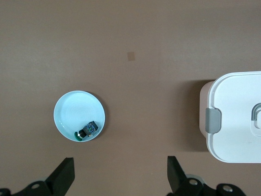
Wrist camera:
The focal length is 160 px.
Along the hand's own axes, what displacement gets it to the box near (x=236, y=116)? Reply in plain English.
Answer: 27.3 cm right, 0.0 cm up and 23.0 cm forward from the fingertips.
